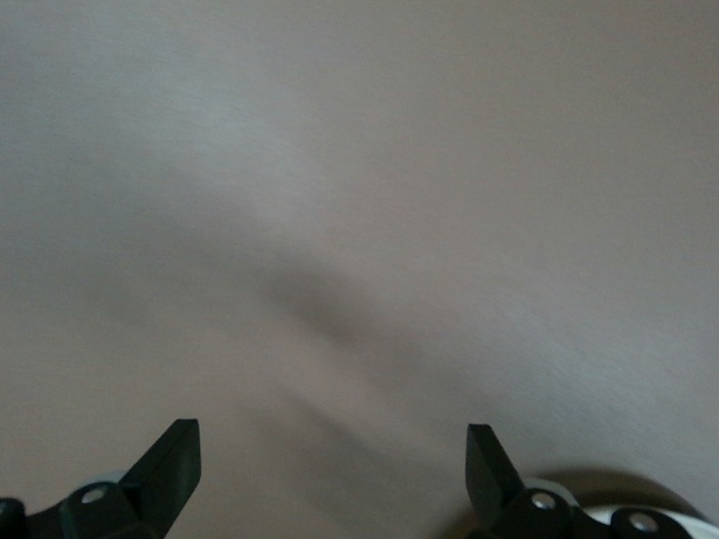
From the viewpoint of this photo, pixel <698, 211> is 0.234 metres away.
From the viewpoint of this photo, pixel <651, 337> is 0.238 metres away.
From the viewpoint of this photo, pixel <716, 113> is 0.231 metres away.
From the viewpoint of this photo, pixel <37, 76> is 0.223 metres away.
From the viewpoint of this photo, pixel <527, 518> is 0.098 metres away.
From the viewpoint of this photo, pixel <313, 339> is 0.235 metres away.
